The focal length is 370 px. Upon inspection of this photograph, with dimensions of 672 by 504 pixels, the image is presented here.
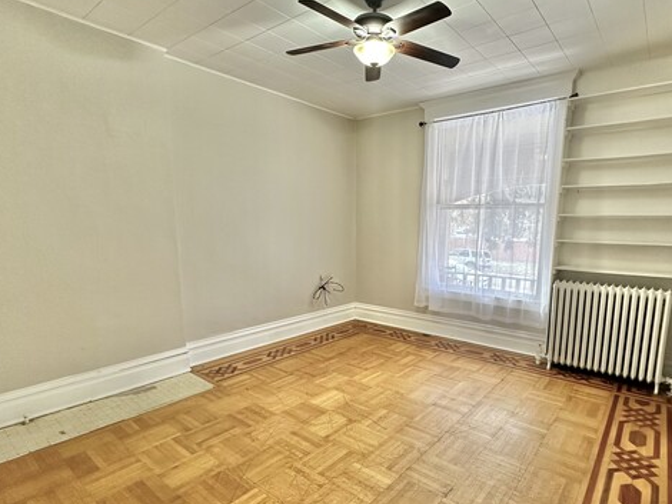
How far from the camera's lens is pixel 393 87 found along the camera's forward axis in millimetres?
3533

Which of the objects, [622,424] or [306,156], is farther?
[306,156]

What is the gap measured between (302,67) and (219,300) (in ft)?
7.02

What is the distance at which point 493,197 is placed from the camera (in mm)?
3423

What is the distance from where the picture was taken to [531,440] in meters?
1.97

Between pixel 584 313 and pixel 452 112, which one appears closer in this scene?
pixel 584 313

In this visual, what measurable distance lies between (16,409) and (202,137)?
2.32 m

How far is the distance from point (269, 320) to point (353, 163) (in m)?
2.19

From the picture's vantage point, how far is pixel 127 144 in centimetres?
298

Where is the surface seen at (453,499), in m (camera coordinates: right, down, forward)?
(0.56, 1.18, 1.58)

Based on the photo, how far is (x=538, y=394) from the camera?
2.52 m

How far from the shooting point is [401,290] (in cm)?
437

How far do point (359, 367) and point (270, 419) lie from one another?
103 cm

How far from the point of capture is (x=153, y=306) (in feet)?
10.2

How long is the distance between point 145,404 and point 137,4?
254cm

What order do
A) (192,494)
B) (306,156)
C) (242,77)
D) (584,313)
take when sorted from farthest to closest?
(306,156) → (242,77) → (584,313) → (192,494)

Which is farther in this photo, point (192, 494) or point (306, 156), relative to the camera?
point (306, 156)

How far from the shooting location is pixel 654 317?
2.44m

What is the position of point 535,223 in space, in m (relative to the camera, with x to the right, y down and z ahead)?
(1.81, -0.25, 3.13)

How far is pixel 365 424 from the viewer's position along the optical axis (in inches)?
89.3

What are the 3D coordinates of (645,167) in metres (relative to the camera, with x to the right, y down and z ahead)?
(2.44, -0.66, 2.65)

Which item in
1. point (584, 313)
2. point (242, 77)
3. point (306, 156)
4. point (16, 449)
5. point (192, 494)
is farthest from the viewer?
point (306, 156)

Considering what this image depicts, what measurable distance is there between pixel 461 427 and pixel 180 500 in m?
1.58
